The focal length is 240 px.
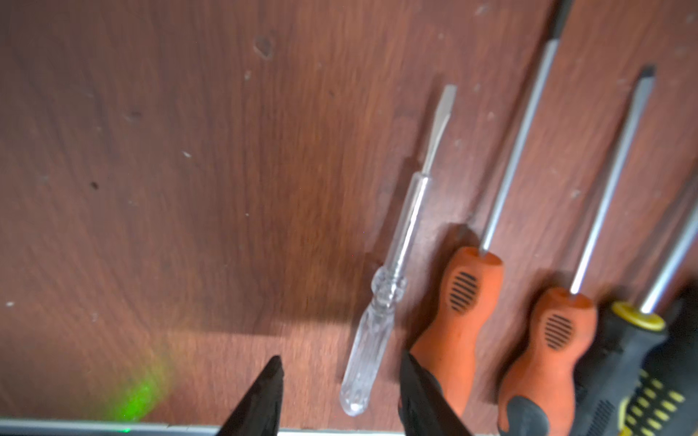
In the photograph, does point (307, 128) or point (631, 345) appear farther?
point (631, 345)

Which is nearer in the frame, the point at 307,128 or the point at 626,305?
the point at 307,128

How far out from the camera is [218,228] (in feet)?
0.29

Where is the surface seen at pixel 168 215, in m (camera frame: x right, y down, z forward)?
(-0.062, -0.002, 0.085)

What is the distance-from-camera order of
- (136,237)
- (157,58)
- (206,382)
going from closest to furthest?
(157,58) < (136,237) < (206,382)

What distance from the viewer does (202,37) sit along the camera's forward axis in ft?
0.21

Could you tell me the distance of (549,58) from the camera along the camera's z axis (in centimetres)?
6.9

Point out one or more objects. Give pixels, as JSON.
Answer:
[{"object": "clear-handled screwdriver", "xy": [368, 347]}]

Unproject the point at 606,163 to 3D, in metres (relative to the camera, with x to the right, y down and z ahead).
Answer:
(0.090, -0.019, 0.084)

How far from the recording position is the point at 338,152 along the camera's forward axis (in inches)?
3.11

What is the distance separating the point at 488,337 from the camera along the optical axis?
0.385ft

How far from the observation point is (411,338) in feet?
0.38

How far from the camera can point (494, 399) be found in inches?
5.40

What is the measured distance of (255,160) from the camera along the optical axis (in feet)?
0.26

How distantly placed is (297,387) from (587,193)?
0.484ft

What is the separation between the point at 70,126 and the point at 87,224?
0.03 metres

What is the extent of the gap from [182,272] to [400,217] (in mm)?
86
